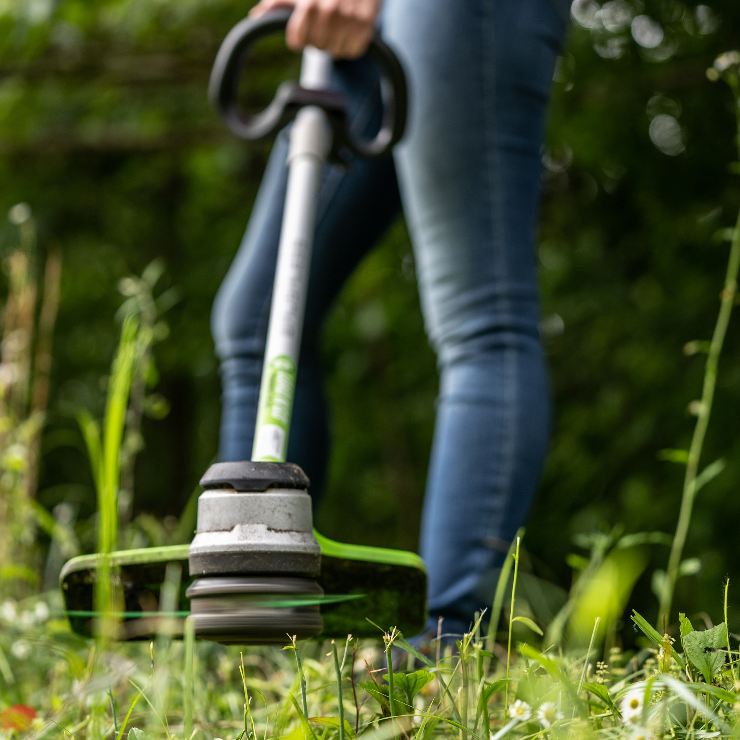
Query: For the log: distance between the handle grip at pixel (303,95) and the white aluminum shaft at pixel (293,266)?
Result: Approximately 0.2 m.
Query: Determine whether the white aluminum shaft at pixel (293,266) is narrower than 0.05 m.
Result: Yes.
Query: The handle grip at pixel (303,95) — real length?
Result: Approximately 0.2 m.
